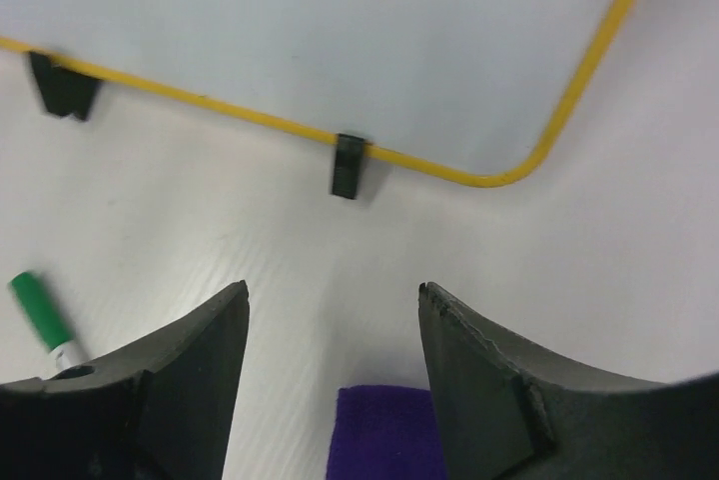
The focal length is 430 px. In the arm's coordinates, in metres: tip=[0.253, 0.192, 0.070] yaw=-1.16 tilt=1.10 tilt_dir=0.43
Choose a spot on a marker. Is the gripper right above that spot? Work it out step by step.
Marker: pixel (67, 354)
Where the gripper would land: (339, 303)
Gap right in the image ~ -0.133 m
Gap up in the image ~ -0.025 m
Image right, in the arm's axes = (cos(yaw), sin(yaw)) = (cos(-1.16), sin(-1.16)) = (0.399, -0.917)
Image up, in the arm's axes = (-sin(yaw), cos(yaw)) = (0.917, 0.399)
Move = gap right * image right + gap up * image up = -0.133 * (0.399, -0.917) + (-0.025) * (0.917, 0.399) = (-0.076, 0.112) m
Goal = tip + move = (0.253, 0.192) + (-0.076, 0.112) = (0.177, 0.304) m
Length of the move = sqrt((-0.076)**2 + 0.112**2) = 0.135 m
Lined up (within 0.02 m)? 0.135 >= 0.02, so no
